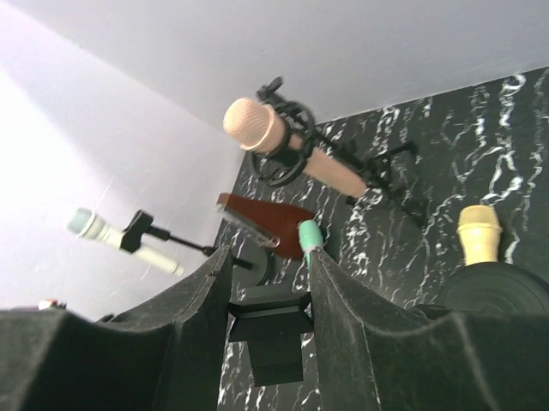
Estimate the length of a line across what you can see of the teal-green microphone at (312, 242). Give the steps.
Actual size ≈ 4.3 cm
Edge pixels: (301, 246), (322, 239)
Size in the image = √((322 − 301)² + (246 − 239)²) = 22 px
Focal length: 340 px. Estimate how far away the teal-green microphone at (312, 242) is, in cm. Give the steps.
Distance = focal length × actual size ÷ size in the image = 340 × 4.3 ÷ 22 = 66.5 cm
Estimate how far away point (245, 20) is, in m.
0.585
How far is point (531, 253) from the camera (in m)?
0.410
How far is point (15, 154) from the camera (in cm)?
74.9
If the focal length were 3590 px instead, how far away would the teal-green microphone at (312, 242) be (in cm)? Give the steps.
Distance = focal length × actual size ÷ size in the image = 3590 × 4.3 ÷ 22 = 701.7 cm
